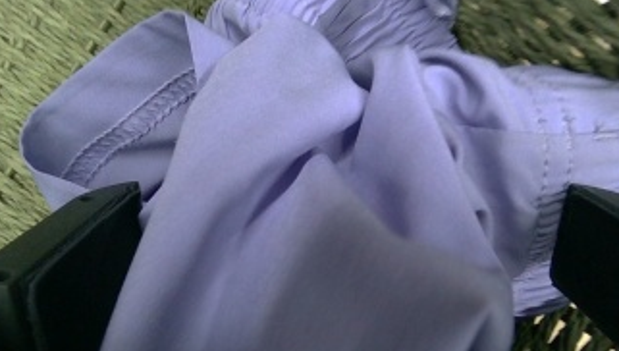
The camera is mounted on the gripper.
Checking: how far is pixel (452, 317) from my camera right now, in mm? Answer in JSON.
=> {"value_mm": 60}
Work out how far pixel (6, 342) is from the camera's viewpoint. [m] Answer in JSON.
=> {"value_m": 0.058}
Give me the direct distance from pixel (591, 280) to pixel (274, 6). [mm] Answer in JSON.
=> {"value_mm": 90}
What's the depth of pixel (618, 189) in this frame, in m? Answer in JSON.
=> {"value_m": 0.088}
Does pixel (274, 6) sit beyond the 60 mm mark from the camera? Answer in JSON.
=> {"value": true}
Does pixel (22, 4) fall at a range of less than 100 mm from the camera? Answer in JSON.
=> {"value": false}
